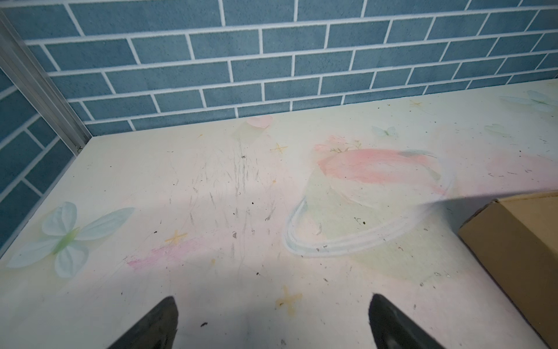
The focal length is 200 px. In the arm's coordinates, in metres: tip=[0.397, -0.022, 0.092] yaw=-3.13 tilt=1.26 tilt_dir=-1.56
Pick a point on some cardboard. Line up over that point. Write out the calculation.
Cardboard: at (500, 223)
Where the gripper would land: (271, 344)
Offset right in the picture ≈ 0.204 m
Offset up in the picture ≈ 0.070 m
Picture right, in the arm's axes = (cos(yaw), sin(yaw)) = (cos(-3.13), sin(-3.13)) = (-1.000, -0.012)
Picture up, in the arm's axes = (-sin(yaw), cos(yaw)) = (0.012, -1.000)
Move = offset right × picture right + offset up × picture up = 0.204 × (-1.000, -0.012) + 0.070 × (0.012, -1.000) = (-0.203, -0.072) m
Target = tip + move = (0.397, -0.022) + (-0.203, -0.072) = (0.194, -0.094) m
Distance to move = √((-0.203)² + (-0.072)²) = 0.215 m
Lined up before the move (within 0.02 m)? 0.215 ≥ 0.02, so no
